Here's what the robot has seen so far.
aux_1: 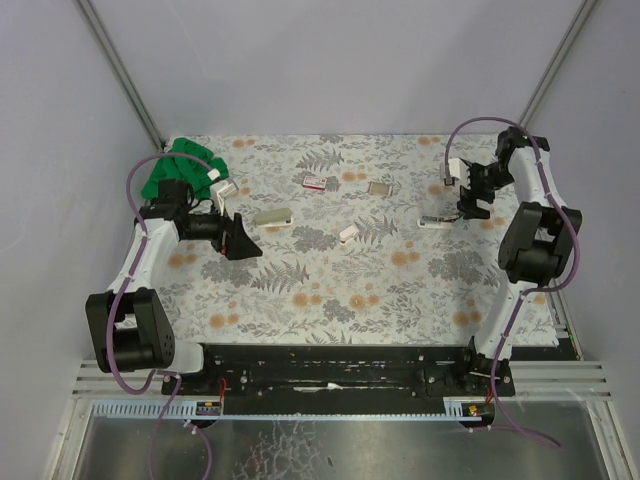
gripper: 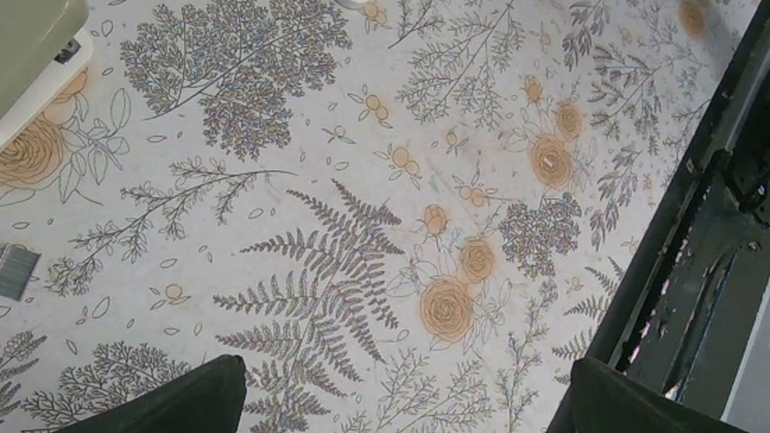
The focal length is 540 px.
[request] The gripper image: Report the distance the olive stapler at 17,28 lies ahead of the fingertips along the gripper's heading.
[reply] Roughly 12.5 centimetres
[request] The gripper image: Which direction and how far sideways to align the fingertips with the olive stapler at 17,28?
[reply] Left by 14.5 centimetres
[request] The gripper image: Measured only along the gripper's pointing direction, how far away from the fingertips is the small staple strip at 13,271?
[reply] Roughly 7.8 centimetres
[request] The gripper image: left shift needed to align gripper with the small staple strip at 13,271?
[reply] Yep
